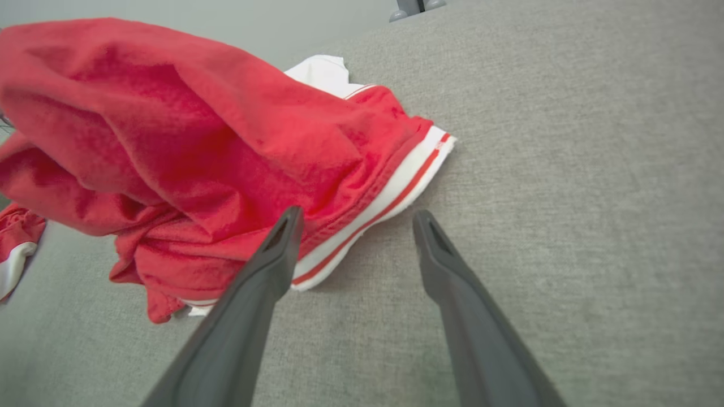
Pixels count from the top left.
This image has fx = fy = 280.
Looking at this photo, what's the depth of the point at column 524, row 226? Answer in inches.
4.8 inches.
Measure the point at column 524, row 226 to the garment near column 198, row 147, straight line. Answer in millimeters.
143 millimeters.
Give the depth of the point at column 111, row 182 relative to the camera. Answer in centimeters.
10.7 centimeters.
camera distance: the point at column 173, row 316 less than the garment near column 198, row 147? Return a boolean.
False
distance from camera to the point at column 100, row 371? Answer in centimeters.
18.2 centimeters.
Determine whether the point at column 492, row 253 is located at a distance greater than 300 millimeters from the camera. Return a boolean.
False
